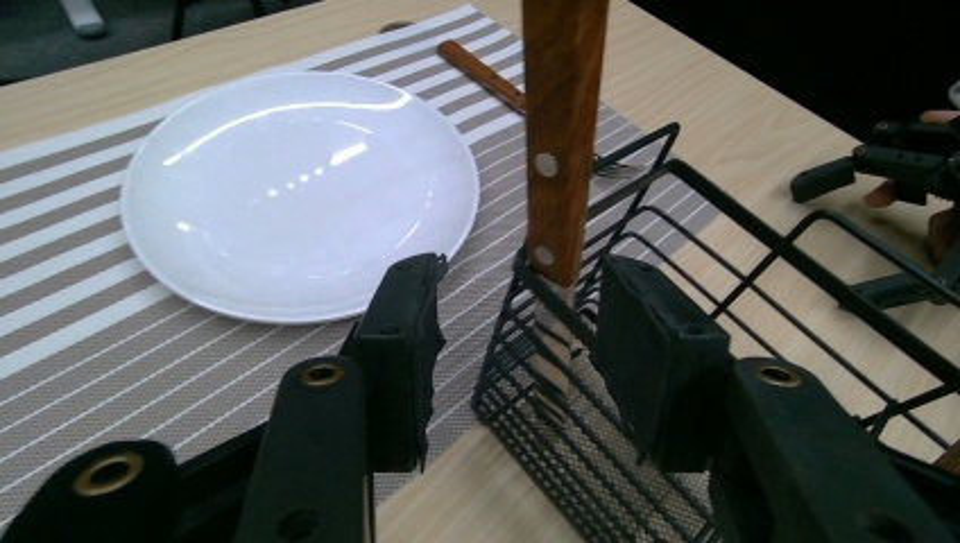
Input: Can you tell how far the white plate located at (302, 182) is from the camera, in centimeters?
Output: 30.5 centimeters or so.
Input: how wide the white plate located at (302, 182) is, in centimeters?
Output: I'd estimate 19.6 centimeters.
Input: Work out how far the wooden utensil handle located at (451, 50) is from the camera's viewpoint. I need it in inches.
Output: 15.8 inches, roughly.
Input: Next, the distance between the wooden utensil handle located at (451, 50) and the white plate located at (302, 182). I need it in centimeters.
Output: 18.0 centimeters or so.
